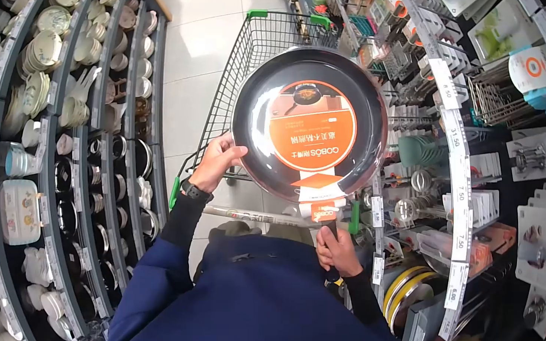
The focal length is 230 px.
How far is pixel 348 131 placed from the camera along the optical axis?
430 millimetres

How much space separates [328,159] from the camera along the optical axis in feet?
1.465

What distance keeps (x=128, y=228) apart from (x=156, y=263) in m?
1.001

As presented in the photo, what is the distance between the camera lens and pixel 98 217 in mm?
869

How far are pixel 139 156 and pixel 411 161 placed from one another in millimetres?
1523

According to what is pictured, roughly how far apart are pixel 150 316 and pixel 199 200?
9.45 inches

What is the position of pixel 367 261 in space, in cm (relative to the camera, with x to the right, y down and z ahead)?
(43.3, 40.5, 91.9)

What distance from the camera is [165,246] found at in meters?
0.379

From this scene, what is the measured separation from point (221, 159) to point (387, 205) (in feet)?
2.705

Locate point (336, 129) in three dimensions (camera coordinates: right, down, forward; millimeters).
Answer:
(124, -81, 433)

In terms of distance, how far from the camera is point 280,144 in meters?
0.448

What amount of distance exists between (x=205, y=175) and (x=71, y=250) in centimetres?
91.5

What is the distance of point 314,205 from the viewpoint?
16.46 inches

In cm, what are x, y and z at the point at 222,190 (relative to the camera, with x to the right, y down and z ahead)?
(-34.9, 13.3, 154.9)

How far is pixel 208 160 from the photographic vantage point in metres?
0.408

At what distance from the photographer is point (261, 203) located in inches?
62.28

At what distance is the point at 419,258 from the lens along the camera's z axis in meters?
0.925

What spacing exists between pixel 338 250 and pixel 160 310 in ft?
1.036
